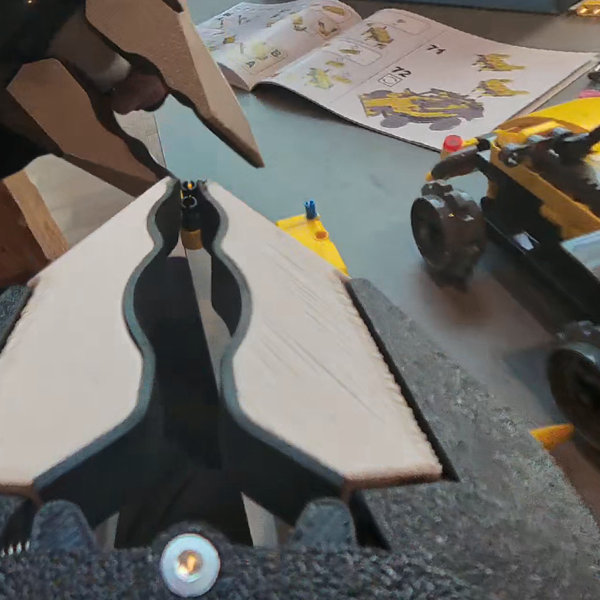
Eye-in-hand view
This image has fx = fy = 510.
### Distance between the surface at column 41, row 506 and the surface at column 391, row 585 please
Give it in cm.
around 4.0cm

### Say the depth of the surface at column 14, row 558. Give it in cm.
around 5.1cm

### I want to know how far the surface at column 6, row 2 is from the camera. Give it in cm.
around 17.5cm

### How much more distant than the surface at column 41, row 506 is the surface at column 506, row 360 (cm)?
around 14.3cm

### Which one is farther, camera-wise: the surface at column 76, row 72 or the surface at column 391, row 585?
the surface at column 76, row 72

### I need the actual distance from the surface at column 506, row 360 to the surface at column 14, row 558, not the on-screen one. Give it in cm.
around 18.1cm

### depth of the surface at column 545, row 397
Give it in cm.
around 19.3cm

